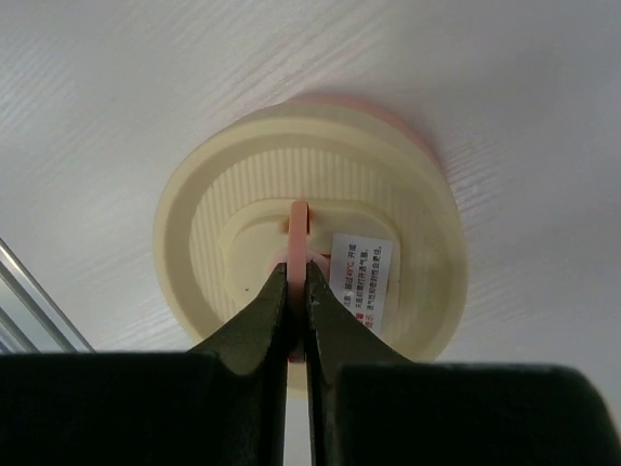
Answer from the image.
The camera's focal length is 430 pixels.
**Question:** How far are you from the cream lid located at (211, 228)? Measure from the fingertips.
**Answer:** Roughly 0.034 metres.

